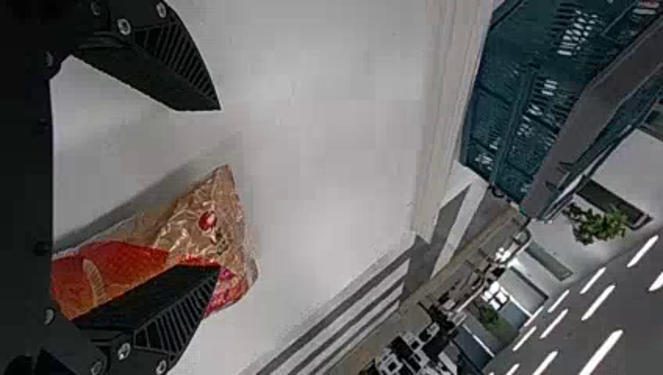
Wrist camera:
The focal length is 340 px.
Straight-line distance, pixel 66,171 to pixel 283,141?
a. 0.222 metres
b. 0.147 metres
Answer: b. 0.147 metres
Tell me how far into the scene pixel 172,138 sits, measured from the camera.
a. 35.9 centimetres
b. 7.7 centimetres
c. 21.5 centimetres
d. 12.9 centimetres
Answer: c. 21.5 centimetres
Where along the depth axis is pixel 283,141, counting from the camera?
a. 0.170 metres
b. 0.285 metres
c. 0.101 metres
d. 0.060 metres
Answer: b. 0.285 metres
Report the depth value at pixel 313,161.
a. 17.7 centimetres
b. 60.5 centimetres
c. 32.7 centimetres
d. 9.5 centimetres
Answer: c. 32.7 centimetres
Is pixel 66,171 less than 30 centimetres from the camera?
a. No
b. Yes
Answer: b. Yes
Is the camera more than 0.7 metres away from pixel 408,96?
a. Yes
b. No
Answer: b. No
